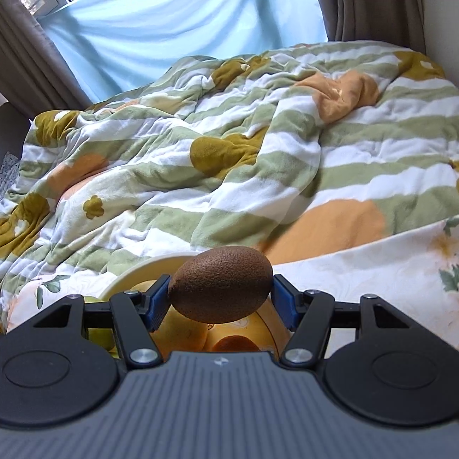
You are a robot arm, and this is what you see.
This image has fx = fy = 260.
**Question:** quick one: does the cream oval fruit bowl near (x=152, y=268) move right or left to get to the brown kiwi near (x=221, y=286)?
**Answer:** right

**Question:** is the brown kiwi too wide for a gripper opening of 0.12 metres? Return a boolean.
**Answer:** false

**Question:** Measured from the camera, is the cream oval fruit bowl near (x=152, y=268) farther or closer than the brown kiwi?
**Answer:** farther

